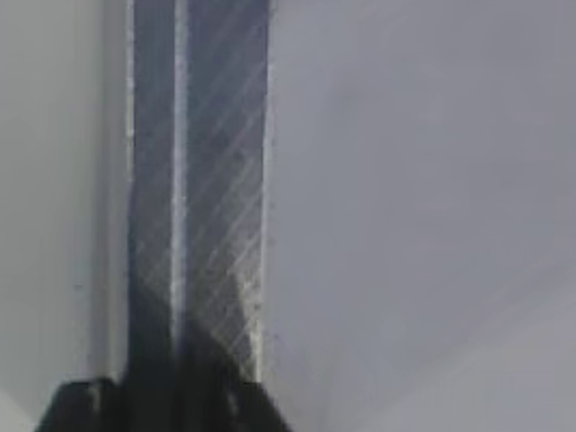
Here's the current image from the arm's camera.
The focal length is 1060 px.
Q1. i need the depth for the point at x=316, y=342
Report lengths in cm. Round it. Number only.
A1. 14

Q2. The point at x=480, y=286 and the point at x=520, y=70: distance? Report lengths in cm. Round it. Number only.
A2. 3

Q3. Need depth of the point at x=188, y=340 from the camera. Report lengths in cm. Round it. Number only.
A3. 13

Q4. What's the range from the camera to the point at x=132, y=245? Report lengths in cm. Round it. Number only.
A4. 12

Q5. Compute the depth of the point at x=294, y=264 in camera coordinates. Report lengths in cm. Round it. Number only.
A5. 14

